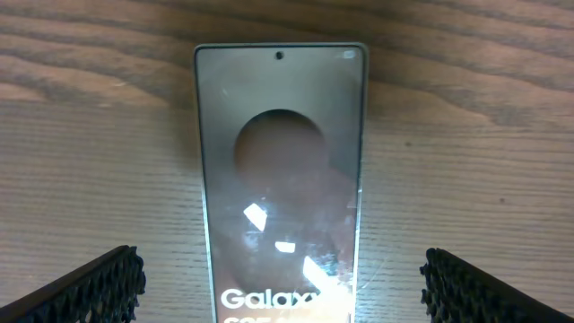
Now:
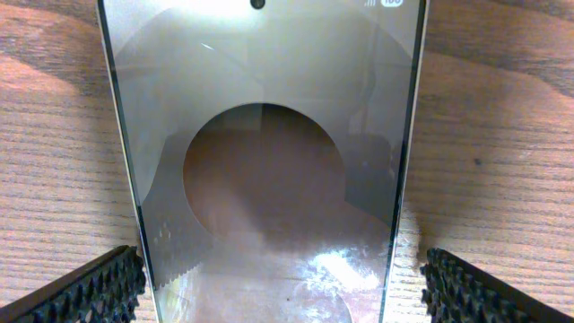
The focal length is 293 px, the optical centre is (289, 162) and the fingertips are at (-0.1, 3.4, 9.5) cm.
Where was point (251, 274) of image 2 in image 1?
[272, 216]
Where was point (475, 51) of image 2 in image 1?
[399, 80]
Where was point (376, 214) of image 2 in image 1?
[348, 178]
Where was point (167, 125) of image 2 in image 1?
[226, 123]
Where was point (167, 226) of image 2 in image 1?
[218, 188]
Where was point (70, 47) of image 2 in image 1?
[168, 80]
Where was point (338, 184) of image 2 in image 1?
[324, 156]
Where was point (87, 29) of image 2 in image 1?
[180, 70]
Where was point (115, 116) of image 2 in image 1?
[194, 119]
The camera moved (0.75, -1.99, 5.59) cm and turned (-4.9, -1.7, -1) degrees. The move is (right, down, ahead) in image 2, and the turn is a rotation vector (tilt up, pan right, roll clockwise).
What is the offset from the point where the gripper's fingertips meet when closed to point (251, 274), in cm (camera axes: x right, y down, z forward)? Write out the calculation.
Match in image 1: (272, 216)
Lens distortion: small
Corrected for the turn = (272, 216) rotated by (4.9, 1.7, 1) degrees = (280, 190)
Disparity in y = 190 − 274 = -84 px
Pixels from centre = 190 − 162 = 28 px
Depth = (focal length × move down − pixels from centre × move ahead) / disparity = (293 × (-1.99) − 28 × 5.59) / (-84) = (-583.07 − 156.52) / (-84) = -739.59 / (-84) = 8.8 cm
Right of the camera = (x − centre x) × depth / focal length = (251 − 289) × 8.8 / 293 = -1.1 cm
Down from the camera = (y − centre y) × depth / focal length = (274 − 162) × 8.8 / 293 = 3.4 cm
Offset = (right, down, depth) − fingertips = (-1.1, 3.4, 8.8) − (-0.1, 3.4, 9.5) = (-1.0, 0.0, -0.7) cm
Between the fingers? yes
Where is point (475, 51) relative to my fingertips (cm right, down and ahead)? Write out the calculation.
Match in image 1: (399, 80)
Lens distortion: small
Corrected for the turn = (399, 80) rotated by (4.9, 1.7, 1) degrees = (414, 53)
Disparity in x = 414 − 475 = -61 px
Pixels from centre = 414 − 289 = 125 px
Depth = (focal length × move right − pixels from centre × move ahead) / disparity = (293 × 0.75 − 125 × 5.59) / (-61) = (219.75 − 698.75) / (-61) = -479 / (-61) = 7.9 cm
Right of the camera = (x − centre x) × depth / focal length = (475 − 289) × 7.9 / 293 = 5.0 cm
Down from the camera = (y − centre y) × depth / focal length = (51 − 162) × 7.9 / 293 = -3.0 cm
Offset = (right, down, depth) − fingertips = (5.0, -3.0, 7.9) − (-0.1, 3.4, 9.5) = (5.1, -6.4, -1.6) cm
Between the fingers? no
